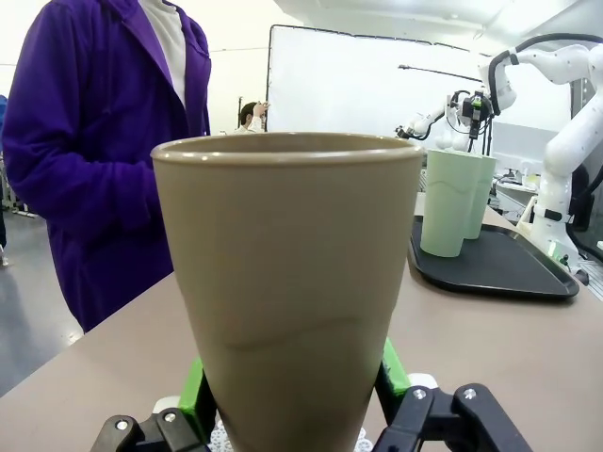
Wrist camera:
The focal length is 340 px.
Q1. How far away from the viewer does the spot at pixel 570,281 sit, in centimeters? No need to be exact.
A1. Roughly 38 cm from the viewpoint.

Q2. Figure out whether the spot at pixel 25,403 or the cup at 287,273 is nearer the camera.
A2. The cup at 287,273 is closest.

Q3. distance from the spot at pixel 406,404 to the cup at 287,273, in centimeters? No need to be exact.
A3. I'd say 6 cm.

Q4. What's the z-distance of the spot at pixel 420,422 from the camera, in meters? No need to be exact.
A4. Around 0.08 m.

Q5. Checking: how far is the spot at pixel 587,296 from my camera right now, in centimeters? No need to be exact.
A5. That's 35 cm.

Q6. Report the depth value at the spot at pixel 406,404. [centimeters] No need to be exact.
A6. 9 cm or so.

